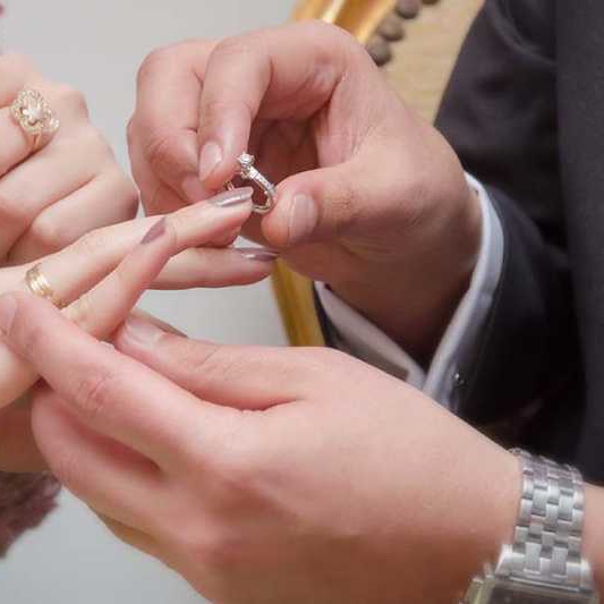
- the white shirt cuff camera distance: 44.2 centimeters
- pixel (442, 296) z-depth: 44.6 centimeters
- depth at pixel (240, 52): 39.0 centimeters
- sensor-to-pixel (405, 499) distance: 34.1 centimeters
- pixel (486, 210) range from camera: 44.1 centimeters
